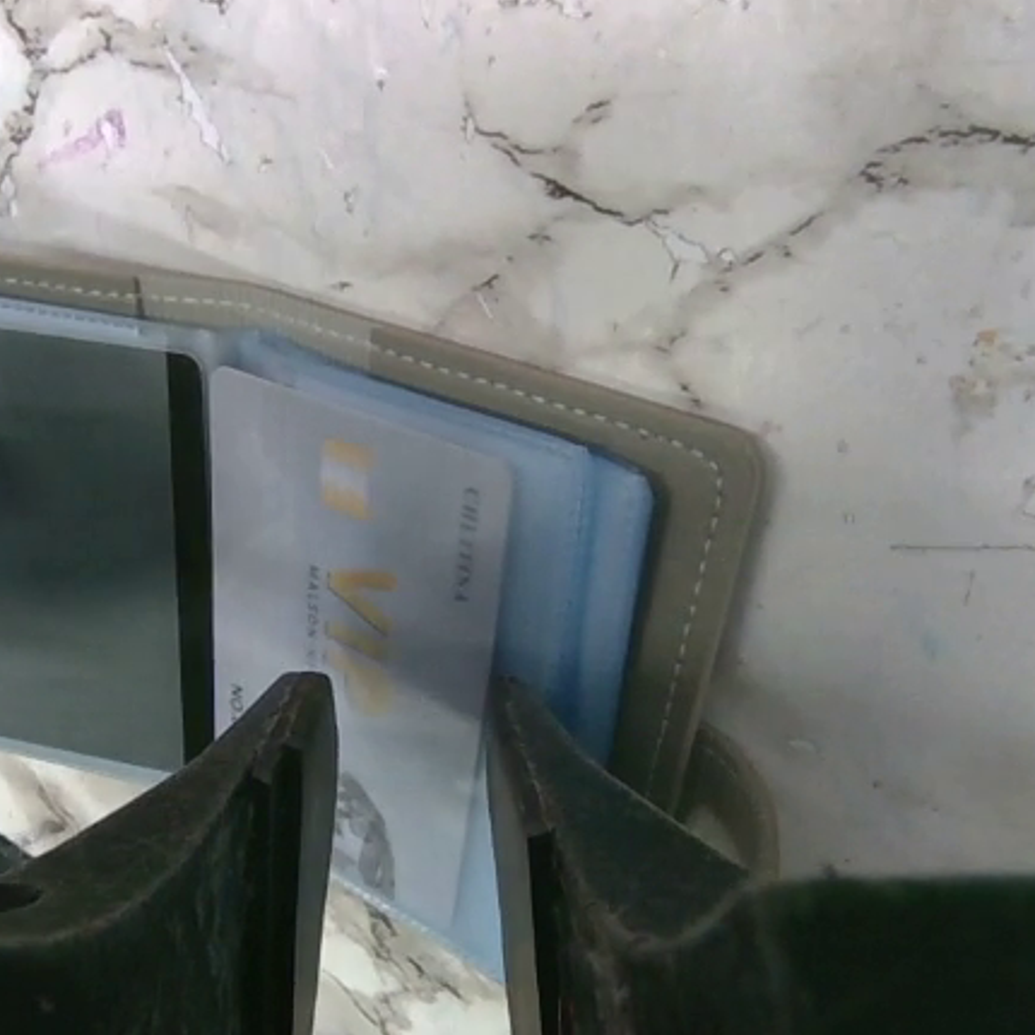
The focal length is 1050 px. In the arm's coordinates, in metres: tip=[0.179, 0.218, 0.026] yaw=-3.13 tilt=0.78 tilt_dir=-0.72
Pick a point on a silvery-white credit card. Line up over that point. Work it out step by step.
Silvery-white credit card: at (359, 509)
Going straight down, the gripper lands at: (442, 676)
Error right in the picture ≈ -0.014 m
Error up in the picture ≈ 0.024 m
Picture right, in the arm's axes = (cos(yaw), sin(yaw)) = (cos(-3.13), sin(-3.13)) = (-1.000, -0.012)
Picture up, in the arm's axes = (-sin(yaw), cos(yaw)) = (0.012, -1.000)
Move = error right · picture right + error up · picture up = -0.014 · (-1.000, -0.012) + 0.024 · (0.012, -1.000) = (0.014, -0.024) m
Target = tip + move = (0.179, 0.218) + (0.014, -0.024) = (0.193, 0.194) m
Length of the move = √(0.014² + (-0.024)²) = 0.028 m
Lined up before moving (within 0.02 m)? 0.028 ≥ 0.02, so no
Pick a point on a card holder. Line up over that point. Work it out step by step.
Card holder: at (699, 460)
Going straight down, the gripper lands at: (442, 676)
Error right in the picture ≈ 0.035 m
Error up in the picture ≈ 0.038 m
Picture right, in the arm's axes = (cos(yaw), sin(yaw)) = (cos(-3.13), sin(-3.13)) = (-1.000, -0.012)
Picture up, in the arm's axes = (-sin(yaw), cos(yaw)) = (0.012, -1.000)
Move = error right · picture right + error up · picture up = 0.035 · (-1.000, -0.012) + 0.038 · (0.012, -1.000) = (-0.035, -0.038) m
Target = tip + move = (0.179, 0.218) + (-0.035, -0.038) = (0.144, 0.180) m
Length of the move = √((-0.035)² + (-0.038)²) = 0.052 m
Lined up before moving (within 0.02 m)? 0.052 ≥ 0.02, so no
